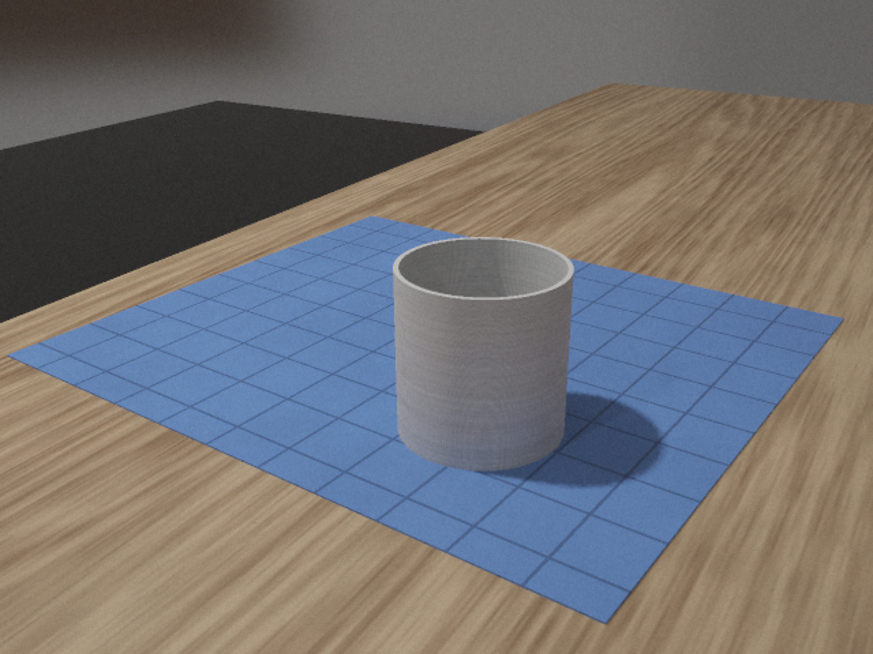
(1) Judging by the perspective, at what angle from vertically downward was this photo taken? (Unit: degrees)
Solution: ~66°
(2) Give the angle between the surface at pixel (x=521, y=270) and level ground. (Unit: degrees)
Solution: ~90°
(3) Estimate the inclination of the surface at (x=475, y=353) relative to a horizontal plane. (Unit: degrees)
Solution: ~90°
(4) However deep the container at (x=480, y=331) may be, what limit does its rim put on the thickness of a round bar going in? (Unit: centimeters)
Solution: ~7 centimetres
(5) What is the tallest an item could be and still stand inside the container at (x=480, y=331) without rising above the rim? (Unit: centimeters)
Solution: ~7 centimetres
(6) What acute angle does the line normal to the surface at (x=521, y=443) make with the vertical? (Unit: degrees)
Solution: ~90°
